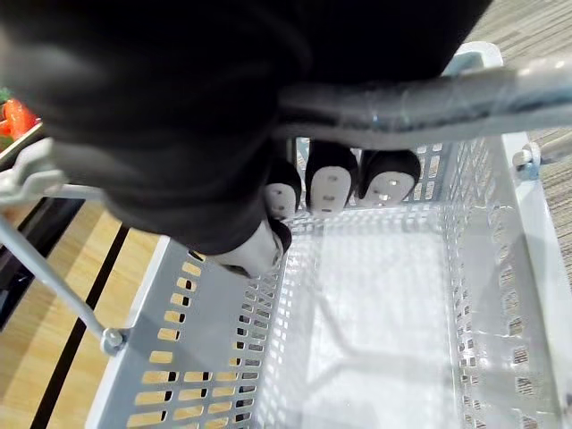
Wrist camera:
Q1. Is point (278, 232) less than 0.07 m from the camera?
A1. No.

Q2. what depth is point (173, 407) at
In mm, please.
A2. Close to 215 mm.

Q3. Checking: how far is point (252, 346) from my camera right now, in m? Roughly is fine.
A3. Roughly 0.32 m from the viewpoint.

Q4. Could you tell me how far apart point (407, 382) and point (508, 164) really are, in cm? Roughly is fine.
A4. Around 24 cm, point to point.

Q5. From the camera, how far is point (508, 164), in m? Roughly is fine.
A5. Point (508, 164) sits about 0.14 m away.

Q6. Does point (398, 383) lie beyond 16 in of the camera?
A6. No.

